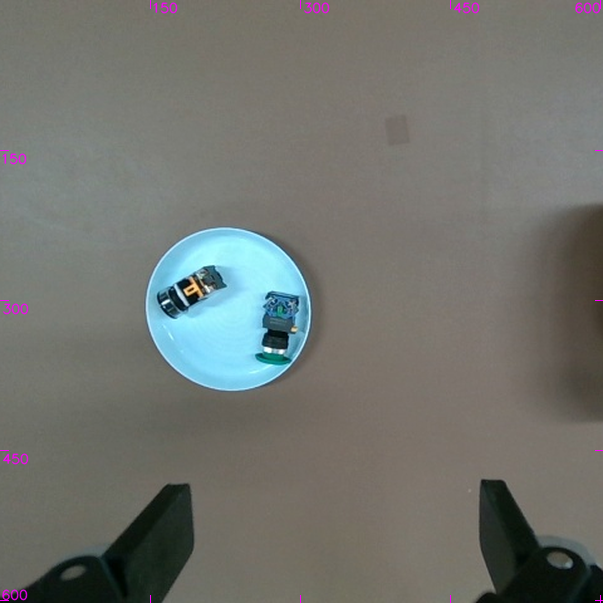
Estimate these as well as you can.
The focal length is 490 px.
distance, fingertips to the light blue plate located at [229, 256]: 42.9 centimetres
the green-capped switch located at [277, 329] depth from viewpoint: 53.3 centimetres
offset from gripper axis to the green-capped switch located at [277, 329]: left: 9.1 centimetres, then up: 0.5 centimetres
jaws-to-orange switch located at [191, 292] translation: left: 18.1 centimetres, then up: 4.7 centimetres, then forward: 36.3 centimetres
